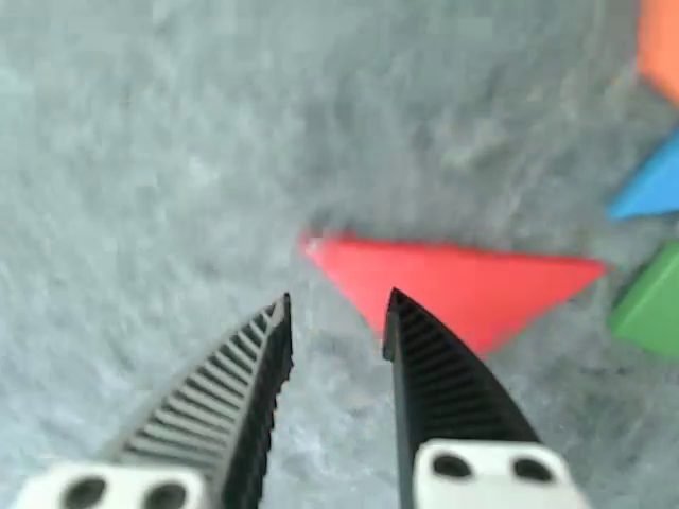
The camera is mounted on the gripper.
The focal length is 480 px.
**Question:** Does point [47, 292] or point [491, 92] sit farther from the camera?
a) point [47, 292] b) point [491, 92]
**Answer:** a) point [47, 292]

**Question:** Which is more close to camera, point [198, 319] or point [141, 133]?
a) point [198, 319] b) point [141, 133]
**Answer:** b) point [141, 133]

**Question:** What distance separates point [118, 94] from the camera?
a) 17cm b) 12cm
**Answer:** b) 12cm

**Question:** Is point [34, 308] in excess of 9.3cm from the lens?
a) Yes b) No
**Answer:** a) Yes

**Question:** Estimate how far from the lens point [31, 232] is.
a) 7cm b) 14cm c) 4cm
**Answer:** b) 14cm

